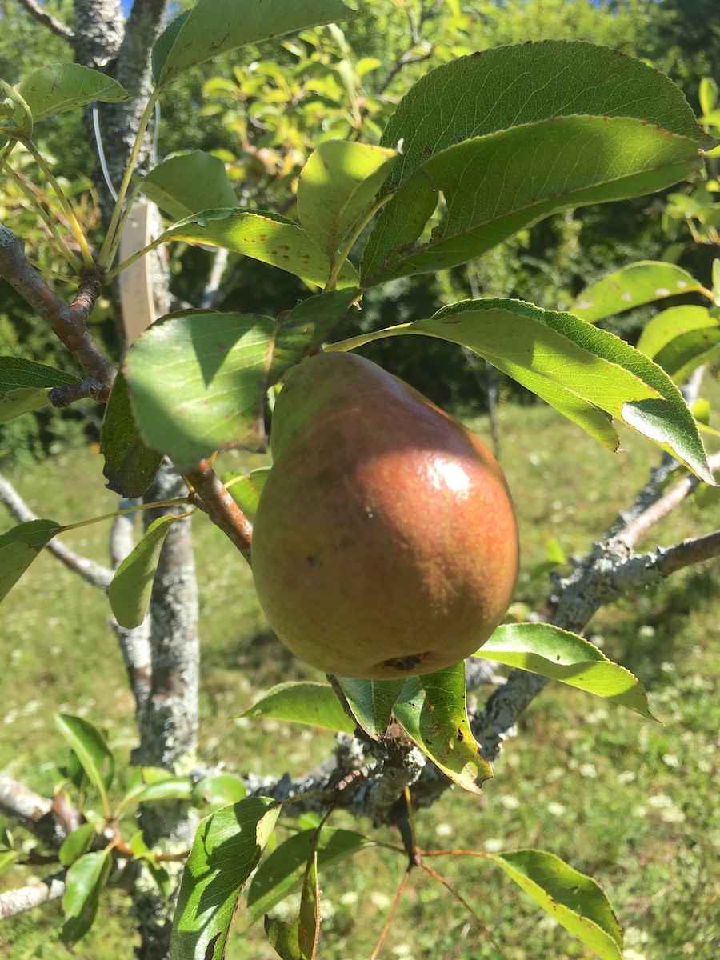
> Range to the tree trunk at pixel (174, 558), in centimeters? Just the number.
62.2
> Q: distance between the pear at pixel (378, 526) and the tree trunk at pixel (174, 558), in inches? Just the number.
15.4
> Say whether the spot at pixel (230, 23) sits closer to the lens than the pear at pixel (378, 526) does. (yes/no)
no
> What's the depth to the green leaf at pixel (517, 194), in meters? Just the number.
0.271
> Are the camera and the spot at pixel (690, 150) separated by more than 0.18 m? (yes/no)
yes
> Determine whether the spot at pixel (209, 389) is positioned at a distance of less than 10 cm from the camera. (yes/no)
no
